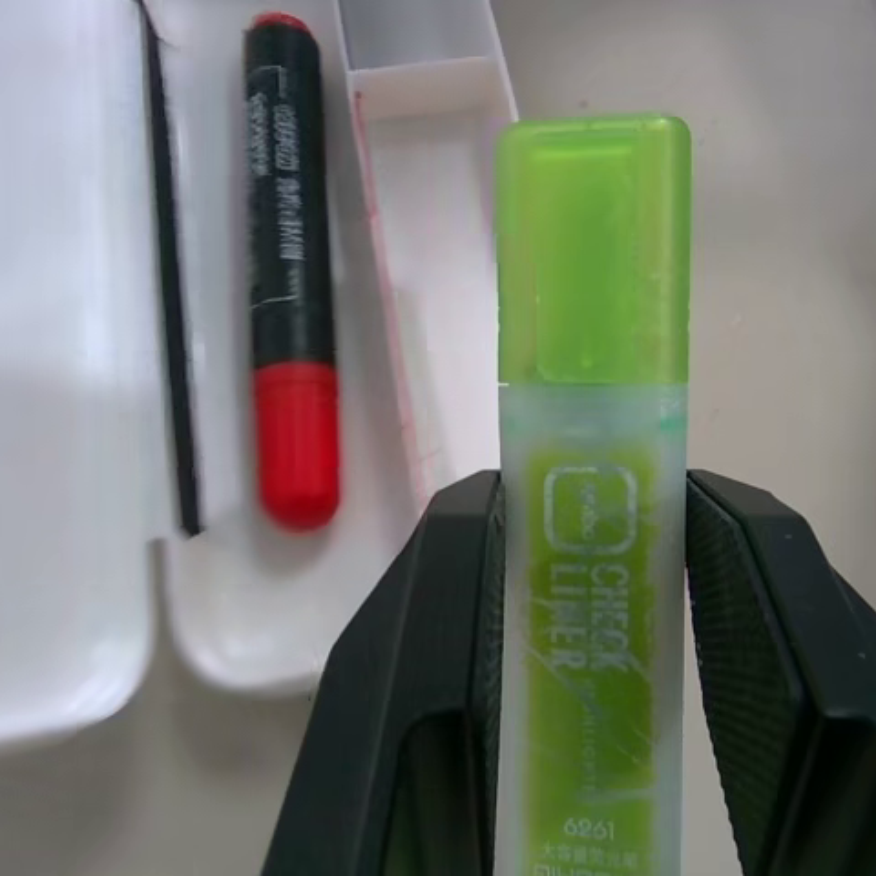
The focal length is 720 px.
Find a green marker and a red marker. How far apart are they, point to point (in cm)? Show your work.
Green marker: pixel (594, 190), depth ≈ 9.3 cm
Red marker: pixel (294, 351), depth ≈ 15.0 cm
Offset across the image ≈ 6.0 cm
Depth offset = 15.0 − 9.3 = 5.7 cm
Total distance = √(offset across the image² + depth offset²) = √(6.0² + 5.7²) = 8.3 cm
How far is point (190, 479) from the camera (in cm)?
14.3
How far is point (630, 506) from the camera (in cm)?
9.3
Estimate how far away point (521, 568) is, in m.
0.094
